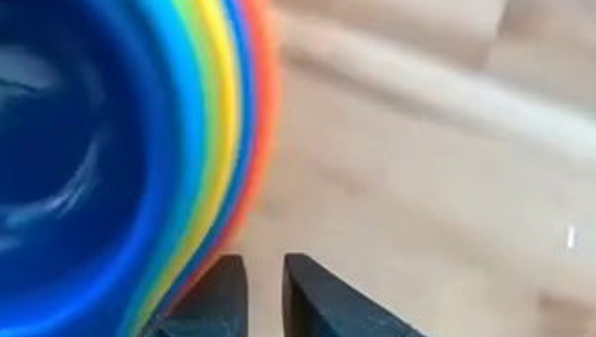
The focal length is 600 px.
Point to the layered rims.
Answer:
(206,253)

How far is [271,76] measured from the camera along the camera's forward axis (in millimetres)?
140

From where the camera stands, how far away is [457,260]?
158mm

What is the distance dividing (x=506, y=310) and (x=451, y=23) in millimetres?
75

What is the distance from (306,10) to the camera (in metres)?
0.140

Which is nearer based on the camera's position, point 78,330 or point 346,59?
point 78,330

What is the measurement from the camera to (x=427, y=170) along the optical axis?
152 mm

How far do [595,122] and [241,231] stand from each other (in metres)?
0.089

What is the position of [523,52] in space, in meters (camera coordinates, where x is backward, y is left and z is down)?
(-0.149, -0.052, -0.027)

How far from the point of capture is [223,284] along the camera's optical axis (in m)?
0.089

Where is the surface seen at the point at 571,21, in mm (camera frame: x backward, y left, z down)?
(-149, -62, -34)

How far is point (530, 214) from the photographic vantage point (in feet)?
0.520

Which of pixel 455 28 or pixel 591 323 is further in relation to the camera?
pixel 591 323

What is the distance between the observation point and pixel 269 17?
0.456 feet

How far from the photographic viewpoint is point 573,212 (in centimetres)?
16.0

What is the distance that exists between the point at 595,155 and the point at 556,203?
0.015 meters

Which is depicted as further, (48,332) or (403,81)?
(403,81)

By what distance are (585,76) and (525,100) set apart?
15 mm
